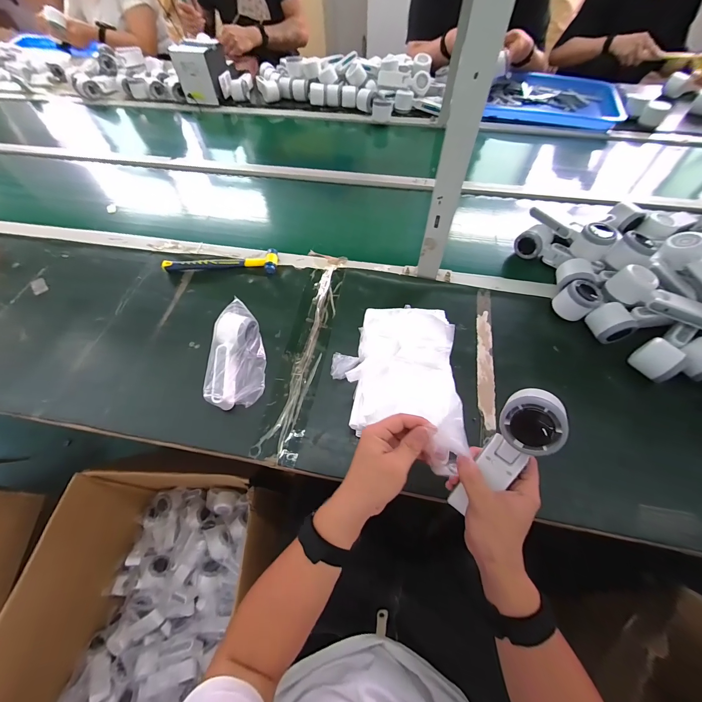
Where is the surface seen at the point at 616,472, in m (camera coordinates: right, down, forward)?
(0.510, 0.234, 0.596)

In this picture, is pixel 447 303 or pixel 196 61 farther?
pixel 196 61

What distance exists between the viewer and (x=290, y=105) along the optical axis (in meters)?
1.10

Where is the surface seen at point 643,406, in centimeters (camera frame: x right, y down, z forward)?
(51.0, 9.7, 54.1)

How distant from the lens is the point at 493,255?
2.287ft

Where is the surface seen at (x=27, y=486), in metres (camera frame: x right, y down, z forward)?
(-1.124, 0.471, 1.079)

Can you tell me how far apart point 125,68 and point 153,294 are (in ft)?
3.75

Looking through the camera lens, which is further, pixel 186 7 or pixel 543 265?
pixel 186 7

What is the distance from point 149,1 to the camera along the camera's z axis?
128.4 cm

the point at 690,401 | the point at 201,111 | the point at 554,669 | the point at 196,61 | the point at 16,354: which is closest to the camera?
the point at 554,669

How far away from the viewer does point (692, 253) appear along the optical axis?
1.744 ft

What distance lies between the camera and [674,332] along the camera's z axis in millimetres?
524

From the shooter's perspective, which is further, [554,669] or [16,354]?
[16,354]

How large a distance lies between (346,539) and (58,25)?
1991mm

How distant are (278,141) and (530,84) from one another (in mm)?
1193

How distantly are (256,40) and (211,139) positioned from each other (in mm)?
401

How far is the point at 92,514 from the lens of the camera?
80.3 cm

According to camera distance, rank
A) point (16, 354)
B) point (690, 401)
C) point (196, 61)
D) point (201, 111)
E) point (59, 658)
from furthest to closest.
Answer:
1. point (201, 111)
2. point (196, 61)
3. point (59, 658)
4. point (16, 354)
5. point (690, 401)

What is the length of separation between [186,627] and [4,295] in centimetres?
89.0

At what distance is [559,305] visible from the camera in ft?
1.92

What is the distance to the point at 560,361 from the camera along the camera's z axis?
21.15 inches

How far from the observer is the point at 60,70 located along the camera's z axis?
46.89 inches

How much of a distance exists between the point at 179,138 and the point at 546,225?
1.91 meters
